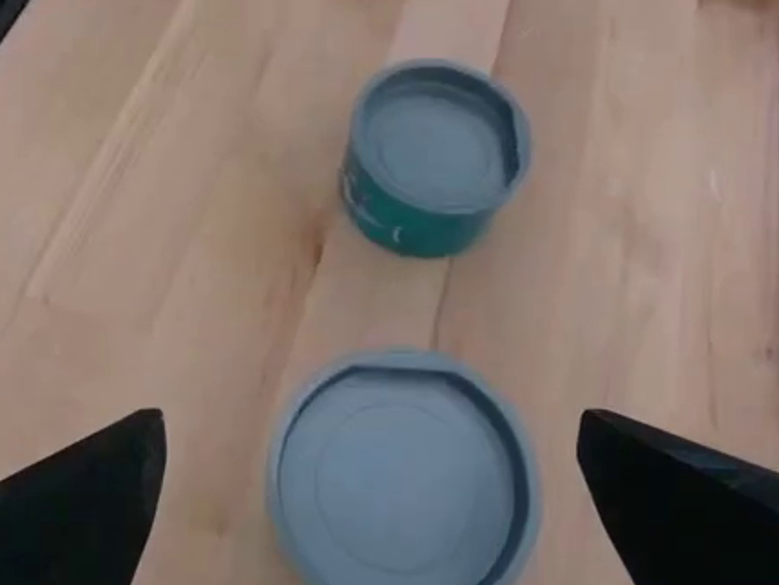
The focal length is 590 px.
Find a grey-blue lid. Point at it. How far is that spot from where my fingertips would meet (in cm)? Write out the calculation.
Where the fingertips would meet: pixel (382, 429), depth ≈ 10.9 cm
Grey-blue lid: pixel (404, 482), depth ≈ 14.1 cm
Ahead = object depth - fingertip depth = 14.1 - 10.9 = 3.2 cm
Right of the fingertips ≈ 0.9 cm
Down from the fingertips ≈ 1.8 cm
Straight-line distance = sqrt(ahead^2 + right^2 + down^2) = sqrt(3.2^2 + 0.9^2 + 1.8^2) = 3.8 cm
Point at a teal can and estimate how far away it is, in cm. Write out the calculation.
Position in the image: (435, 163)
Edge pixels: (386, 247), (475, 70)
Apparent size = sqrt((475 - 386)^2 + (247 - 70)^2) = 198 px
Physical size ≈ 7.2 cm
Distance from the camera = focal length * physical size / apparent size = 590 * 7.2 / 198 = 21.5 cm
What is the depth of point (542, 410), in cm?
20.5
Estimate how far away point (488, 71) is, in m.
0.259
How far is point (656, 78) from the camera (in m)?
0.268
